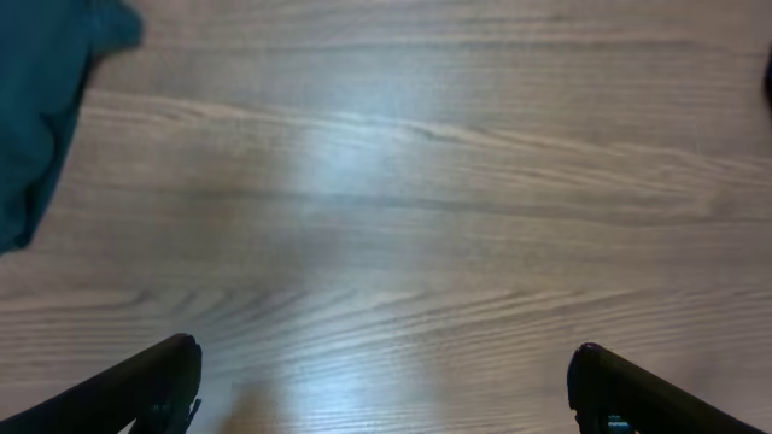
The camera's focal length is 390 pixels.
Prompt: In a straight line, how far is the fabric at pixel x=57, y=31 from the fingertips? Report lengths in cm.
Response: Around 32.2 cm, I'd say.

